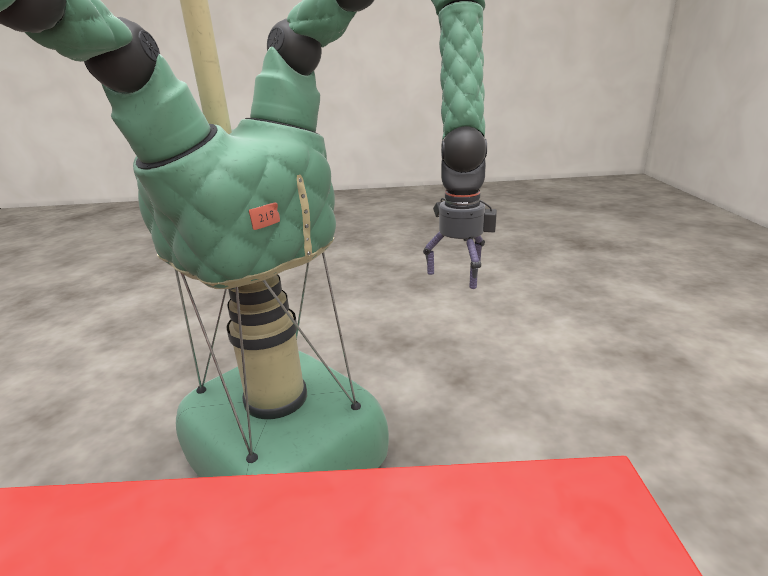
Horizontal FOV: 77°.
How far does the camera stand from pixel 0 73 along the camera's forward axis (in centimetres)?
370.9

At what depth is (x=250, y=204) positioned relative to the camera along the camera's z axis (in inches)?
36.01

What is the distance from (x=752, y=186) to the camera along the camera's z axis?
9.640 feet

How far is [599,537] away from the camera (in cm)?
22.0

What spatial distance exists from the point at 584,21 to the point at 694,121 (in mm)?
1105

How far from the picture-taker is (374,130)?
12.955 feet

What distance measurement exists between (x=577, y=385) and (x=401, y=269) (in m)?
1.181

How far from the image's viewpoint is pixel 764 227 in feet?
9.380

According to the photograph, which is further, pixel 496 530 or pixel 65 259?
pixel 65 259

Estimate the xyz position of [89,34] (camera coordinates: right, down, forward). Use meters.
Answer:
(-0.429, -0.369, 0.697)

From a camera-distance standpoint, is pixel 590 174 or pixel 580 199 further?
pixel 590 174

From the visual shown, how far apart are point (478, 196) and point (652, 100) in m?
3.887

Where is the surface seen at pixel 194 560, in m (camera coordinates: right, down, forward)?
(-0.087, 0.125, 0.220)

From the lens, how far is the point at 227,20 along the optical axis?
358.2 centimetres

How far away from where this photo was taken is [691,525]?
1.140 m

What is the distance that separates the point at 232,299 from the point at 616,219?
276.3cm

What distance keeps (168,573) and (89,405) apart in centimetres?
174.0

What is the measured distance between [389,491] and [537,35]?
414.8 cm

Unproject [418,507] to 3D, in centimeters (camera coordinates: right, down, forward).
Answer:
(1.7, 11.0, 23.9)

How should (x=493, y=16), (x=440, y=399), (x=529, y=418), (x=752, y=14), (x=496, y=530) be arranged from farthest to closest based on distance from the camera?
1. (x=493, y=16)
2. (x=752, y=14)
3. (x=440, y=399)
4. (x=529, y=418)
5. (x=496, y=530)

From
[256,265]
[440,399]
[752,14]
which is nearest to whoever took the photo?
[256,265]

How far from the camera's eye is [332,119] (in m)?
3.905

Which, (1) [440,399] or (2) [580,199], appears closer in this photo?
(1) [440,399]
